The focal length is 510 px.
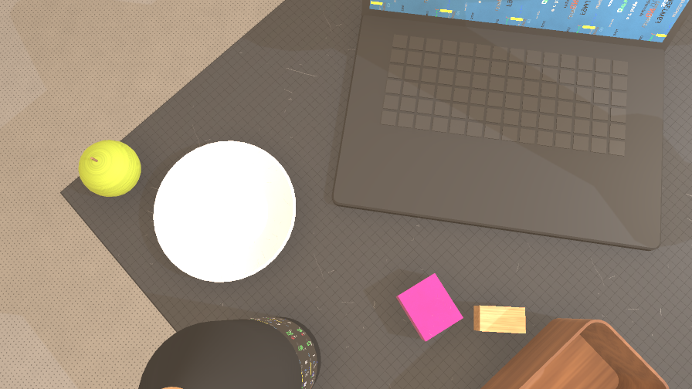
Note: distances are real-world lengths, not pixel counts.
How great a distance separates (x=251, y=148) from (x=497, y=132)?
0.884ft

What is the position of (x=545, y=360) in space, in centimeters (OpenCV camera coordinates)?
(17.1, 14.3, 43.5)

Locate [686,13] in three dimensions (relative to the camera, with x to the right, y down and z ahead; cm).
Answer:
(35.7, -19.0, 53.2)

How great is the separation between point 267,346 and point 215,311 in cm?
25.5

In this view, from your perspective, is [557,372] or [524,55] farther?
[524,55]

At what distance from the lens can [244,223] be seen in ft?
1.82

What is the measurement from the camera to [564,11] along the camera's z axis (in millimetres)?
551

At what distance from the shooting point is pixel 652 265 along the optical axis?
53.0cm

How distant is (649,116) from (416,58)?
0.26m

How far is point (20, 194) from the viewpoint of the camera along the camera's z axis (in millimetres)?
1265

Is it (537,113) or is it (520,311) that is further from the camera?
(537,113)

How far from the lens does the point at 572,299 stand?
52.5 centimetres

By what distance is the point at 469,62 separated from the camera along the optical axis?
57.5 cm

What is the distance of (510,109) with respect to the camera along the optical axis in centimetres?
56.2

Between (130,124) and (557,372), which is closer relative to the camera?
(557,372)

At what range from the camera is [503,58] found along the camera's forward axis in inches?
22.64

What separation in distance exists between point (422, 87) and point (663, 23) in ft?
0.87
